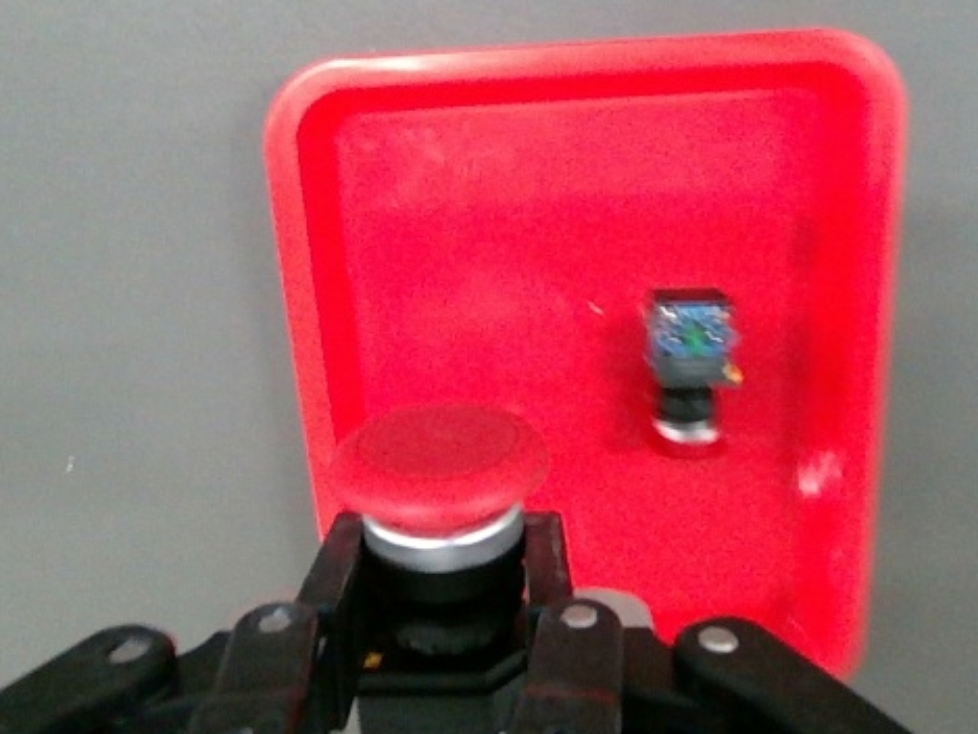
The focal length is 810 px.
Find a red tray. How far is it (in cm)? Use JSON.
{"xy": [486, 207], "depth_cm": 37.0}
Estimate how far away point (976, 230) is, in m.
0.374
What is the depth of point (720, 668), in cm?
10.4
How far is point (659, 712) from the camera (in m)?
0.106
